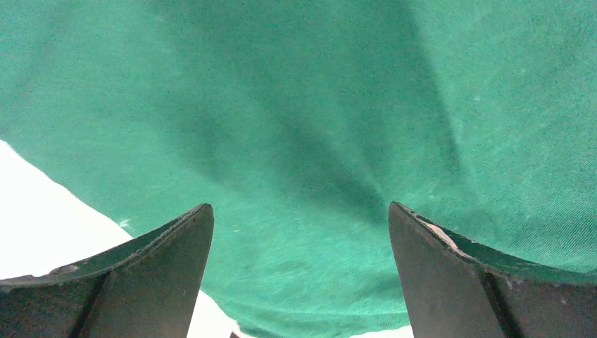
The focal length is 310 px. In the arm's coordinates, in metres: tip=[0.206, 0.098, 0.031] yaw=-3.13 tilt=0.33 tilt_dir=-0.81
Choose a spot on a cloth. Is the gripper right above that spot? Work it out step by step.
Cloth: pixel (293, 112)
Spot straight below the gripper: (309, 178)
Offset right in the image ~ -0.009 m
Offset up in the image ~ 0.040 m
Image right, in the arm's axes = (cos(yaw), sin(yaw)) = (cos(-3.13), sin(-3.13)) = (-1.000, -0.012)
Image up, in the arm's axes = (-sin(yaw), cos(yaw)) = (0.012, -1.000)
Move = offset right * image right + offset up * image up = -0.009 * (-1.000, -0.012) + 0.040 * (0.012, -1.000) = (0.009, -0.040) m
Goal = tip + move = (0.206, 0.098) + (0.009, -0.040) = (0.215, 0.058) m
Distance to move = sqrt(0.009**2 + (-0.040)**2) = 0.041 m
Lined up (within 0.02 m)? 0.041 >= 0.02, so no
